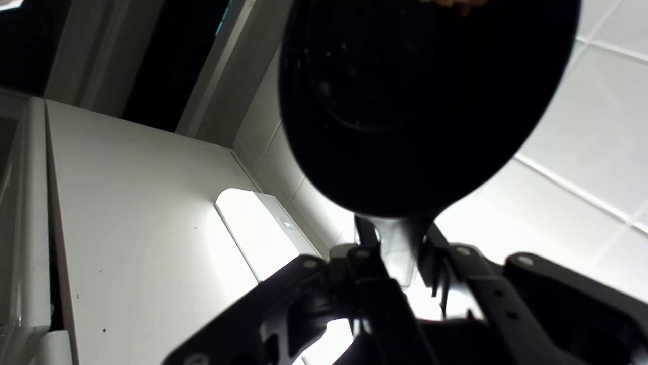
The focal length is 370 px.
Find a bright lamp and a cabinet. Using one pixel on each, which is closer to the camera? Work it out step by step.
Bright lamp: pixel (253, 228), depth ≈ 44.8 cm
Cabinet: pixel (132, 243), depth ≈ 34.0 cm
Comparison: 34.0 < 44.8
Answer: cabinet
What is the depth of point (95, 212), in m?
0.348
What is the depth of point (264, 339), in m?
0.090
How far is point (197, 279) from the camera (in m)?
0.351
